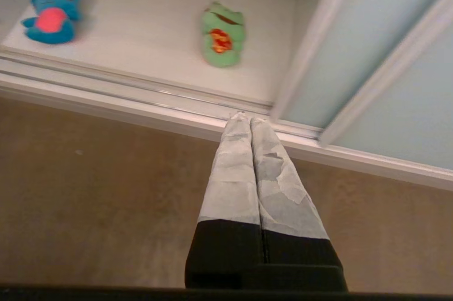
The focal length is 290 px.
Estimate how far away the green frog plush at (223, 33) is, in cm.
79.8
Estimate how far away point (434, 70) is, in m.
0.464
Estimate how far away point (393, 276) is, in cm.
69.3
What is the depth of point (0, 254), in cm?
62.3
